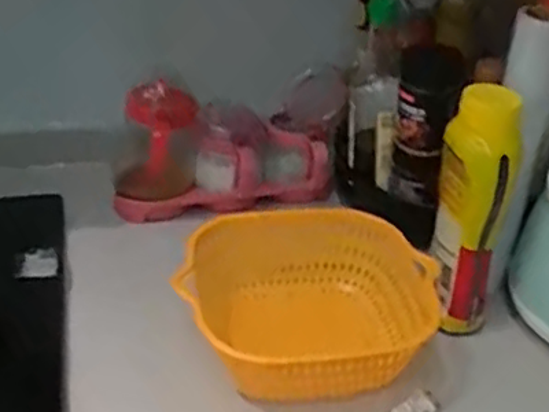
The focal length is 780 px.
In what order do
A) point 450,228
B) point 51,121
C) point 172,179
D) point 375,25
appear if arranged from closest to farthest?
point 450,228 → point 375,25 → point 172,179 → point 51,121

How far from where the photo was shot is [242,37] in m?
1.34

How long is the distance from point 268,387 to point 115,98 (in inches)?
25.14

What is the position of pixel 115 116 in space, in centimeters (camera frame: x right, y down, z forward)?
(-24.0, -13.6, 118.8)

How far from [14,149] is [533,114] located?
65.4 centimetres

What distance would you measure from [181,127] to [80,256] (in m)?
0.19

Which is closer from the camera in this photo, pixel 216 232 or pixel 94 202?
pixel 216 232

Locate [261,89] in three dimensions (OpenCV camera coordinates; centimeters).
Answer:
(-2.4, -21.7, 145.9)

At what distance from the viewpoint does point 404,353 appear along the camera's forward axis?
68.0 cm

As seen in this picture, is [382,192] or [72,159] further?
[72,159]

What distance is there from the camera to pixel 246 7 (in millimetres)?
1280

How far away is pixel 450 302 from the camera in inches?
30.81

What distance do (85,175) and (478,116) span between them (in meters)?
0.62

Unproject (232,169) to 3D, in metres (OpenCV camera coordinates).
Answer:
(-0.052, -0.045, 0.967)

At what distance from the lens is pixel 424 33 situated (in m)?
0.90

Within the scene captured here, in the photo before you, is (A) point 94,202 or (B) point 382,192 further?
(A) point 94,202

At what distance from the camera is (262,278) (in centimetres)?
83.1

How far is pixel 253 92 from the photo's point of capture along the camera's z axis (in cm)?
145.9

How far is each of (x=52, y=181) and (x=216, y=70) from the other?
1.350 feet

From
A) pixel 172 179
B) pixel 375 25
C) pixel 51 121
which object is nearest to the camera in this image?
pixel 375 25

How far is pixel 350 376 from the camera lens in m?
0.67

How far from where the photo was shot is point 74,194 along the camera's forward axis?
3.675ft

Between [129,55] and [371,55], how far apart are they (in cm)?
43.4
